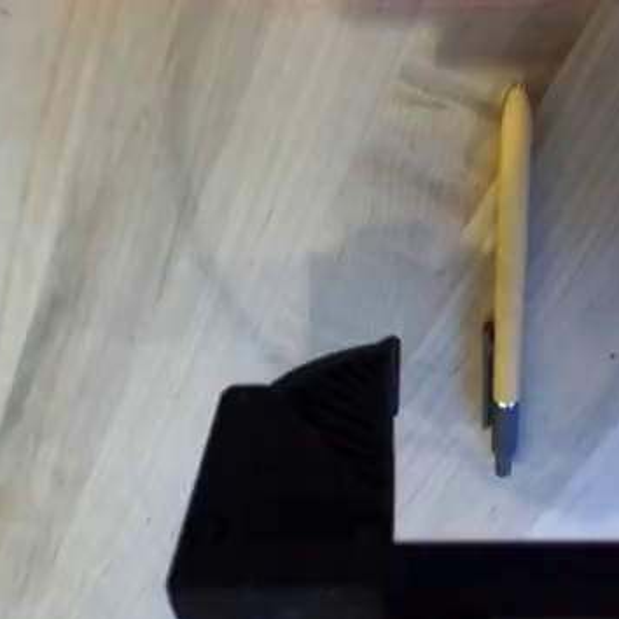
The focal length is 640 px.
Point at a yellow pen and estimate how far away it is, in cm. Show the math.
Position in the image: (502, 333)
Opposite edges: (496, 474), (514, 86)
Size in pixels = √((514 - 496)² + (474 - 86)²) = 388 px
Physical size ≈ 14.7 cm
Distance from the camera = focal length × physical size / size in pixels = 640 × 14.7 / 388 = 24.2 cm
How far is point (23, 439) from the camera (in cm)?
29.2
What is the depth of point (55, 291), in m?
0.261
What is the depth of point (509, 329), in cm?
23.5
